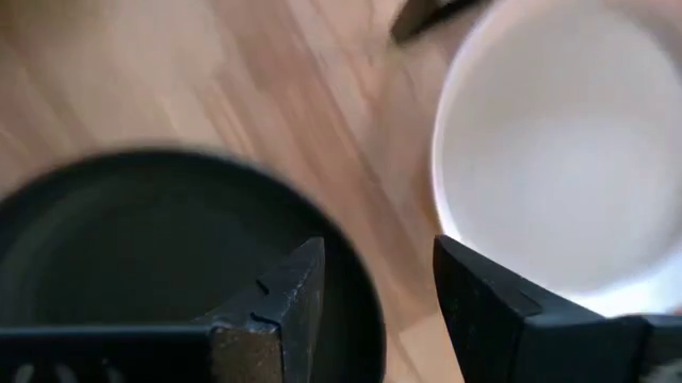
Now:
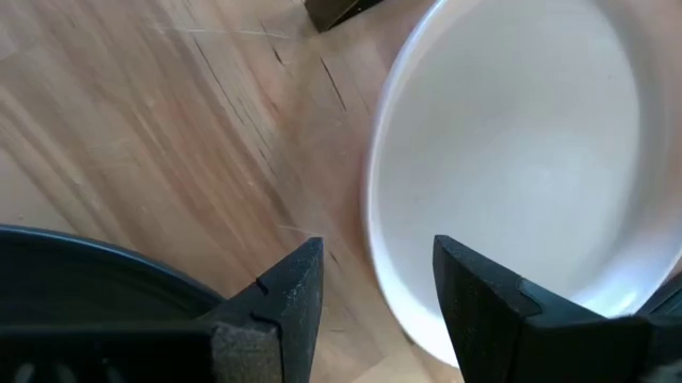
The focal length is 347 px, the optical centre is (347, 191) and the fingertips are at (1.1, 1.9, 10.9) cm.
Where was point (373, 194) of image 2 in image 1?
[437, 170]
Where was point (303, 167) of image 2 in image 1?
[387, 139]
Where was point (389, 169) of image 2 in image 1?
[451, 150]
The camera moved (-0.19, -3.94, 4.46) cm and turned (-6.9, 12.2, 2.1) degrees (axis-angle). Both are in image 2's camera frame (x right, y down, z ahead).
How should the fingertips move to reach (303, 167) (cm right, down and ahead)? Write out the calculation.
Match in image 1: (387, 139)
Lens distortion: small
Without the rotation = (387, 139) rotated by (6.9, -12.2, -2.1) degrees = (310, 95)
Disparity in y = 95 − 167 = -72 px
Pixels from centre = 95 − 191 = -96 px
Depth = (focal length × move down − pixels from centre × move ahead) / disparity = (347 × (-3.94) − (-96) × 4.46) / (-72) = (-1367.18 − (-428.16)) / (-72) = -939.02 / (-72) = 13.0 cm
Right of the camera = (x − centre x) × depth / focal length = (303 − 347) × 13.0 / 347 = -1.6 cm
Down from the camera = (y − centre y) × depth / focal length = (167 − 191) × 13.0 / 347 = -0.9 cm
From the fingertips = (right, down, depth) − fingertips = (-1.6, -0.9, 13.0) − (1.1, 1.9, 10.9) = (-2.7, -2.8, 2.1) cm
Between the fingers? no
